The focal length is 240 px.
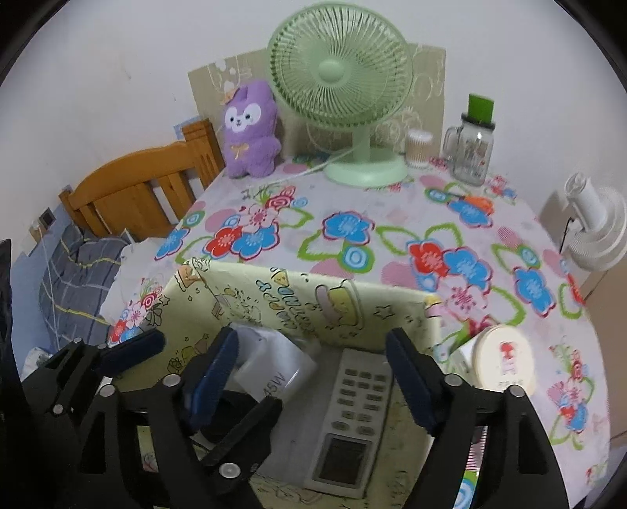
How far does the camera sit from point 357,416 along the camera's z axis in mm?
149

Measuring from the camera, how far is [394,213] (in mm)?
347

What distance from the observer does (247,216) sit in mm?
385

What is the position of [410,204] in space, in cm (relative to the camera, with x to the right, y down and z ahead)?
(15.9, -10.2, 35.8)

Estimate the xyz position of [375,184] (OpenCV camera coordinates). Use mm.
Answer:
(115, -149, 403)

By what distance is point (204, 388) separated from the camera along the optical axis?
2.79 inches

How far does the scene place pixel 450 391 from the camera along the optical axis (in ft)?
0.212

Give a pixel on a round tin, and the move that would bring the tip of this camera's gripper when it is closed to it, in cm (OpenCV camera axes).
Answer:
[504,358], offset (16.6, 4.2, 1.9)

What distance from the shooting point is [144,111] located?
452 millimetres

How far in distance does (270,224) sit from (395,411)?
303mm

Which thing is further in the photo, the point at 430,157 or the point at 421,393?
the point at 430,157

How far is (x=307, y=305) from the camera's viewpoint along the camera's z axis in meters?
0.171

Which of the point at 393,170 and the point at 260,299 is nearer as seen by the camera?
the point at 260,299

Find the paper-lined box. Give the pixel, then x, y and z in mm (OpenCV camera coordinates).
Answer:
(298, 297), at (-9, 21, 170)

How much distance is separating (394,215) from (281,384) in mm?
285

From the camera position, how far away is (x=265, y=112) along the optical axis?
1.346ft

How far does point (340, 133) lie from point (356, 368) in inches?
19.98

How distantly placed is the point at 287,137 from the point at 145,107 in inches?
17.13

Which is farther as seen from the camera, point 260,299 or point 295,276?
point 260,299

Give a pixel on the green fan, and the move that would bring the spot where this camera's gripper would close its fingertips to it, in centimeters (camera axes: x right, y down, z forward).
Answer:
(352,117), offset (5.9, -25.7, 17.2)
